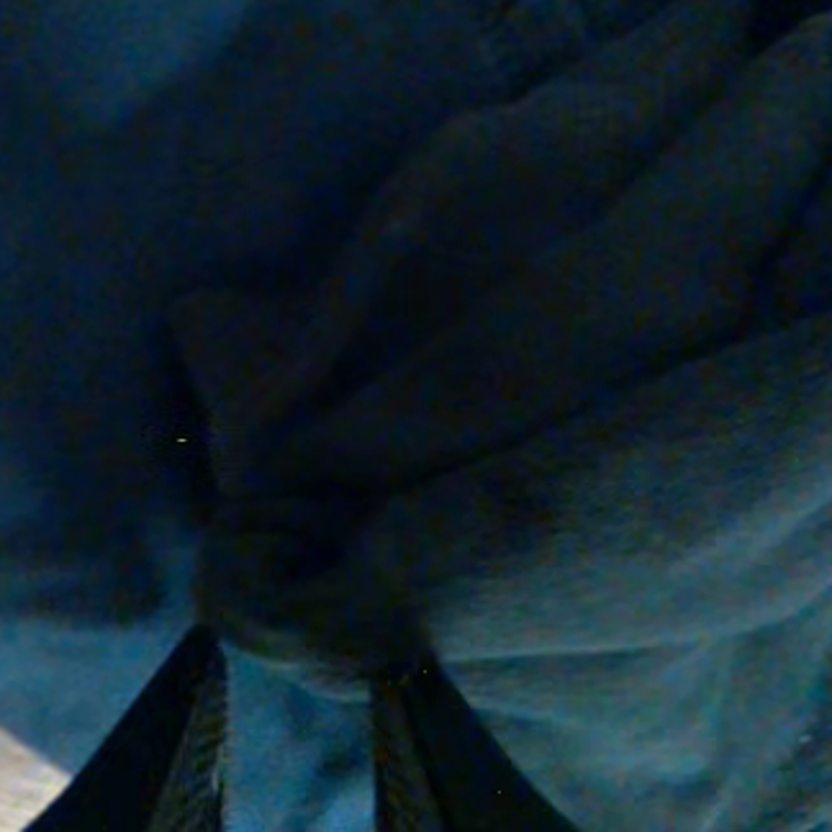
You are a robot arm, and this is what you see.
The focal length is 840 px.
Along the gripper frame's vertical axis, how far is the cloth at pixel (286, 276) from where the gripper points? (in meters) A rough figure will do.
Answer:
0.03 meters up.
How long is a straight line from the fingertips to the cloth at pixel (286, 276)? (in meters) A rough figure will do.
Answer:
Roughly 0.05 meters.
